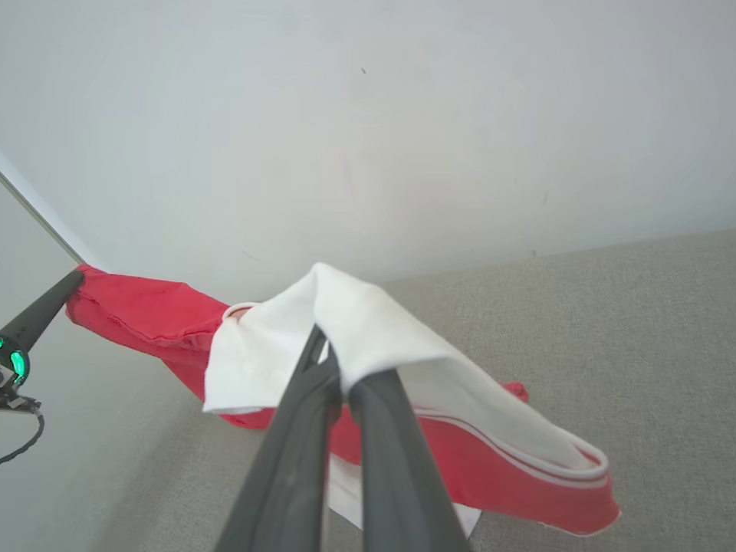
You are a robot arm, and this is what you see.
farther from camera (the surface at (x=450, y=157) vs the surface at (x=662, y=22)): The surface at (x=450, y=157)
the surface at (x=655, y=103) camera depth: 41.3 cm
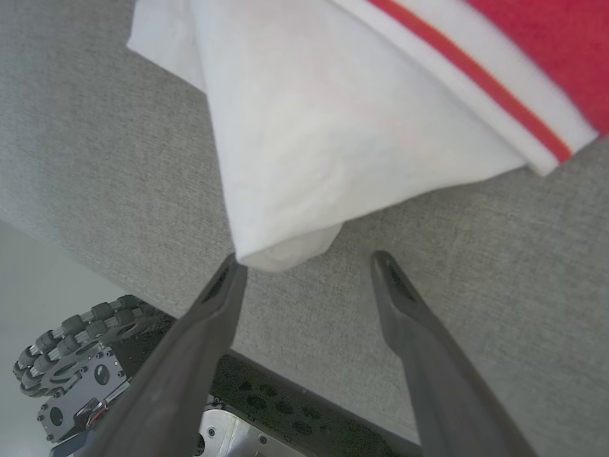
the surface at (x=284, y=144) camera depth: 7.8 cm
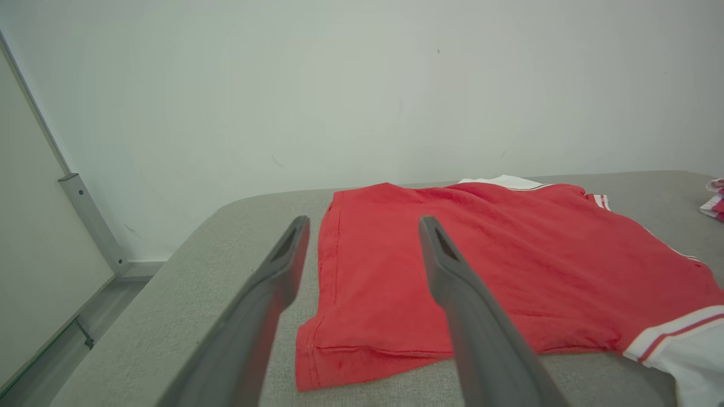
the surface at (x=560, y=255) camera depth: 30.1 cm
